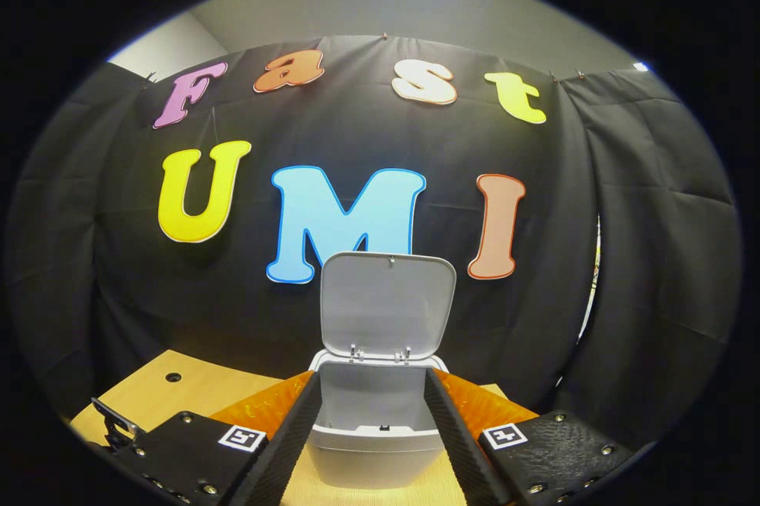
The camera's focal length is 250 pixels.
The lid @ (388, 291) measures 18.4 centimeters across.
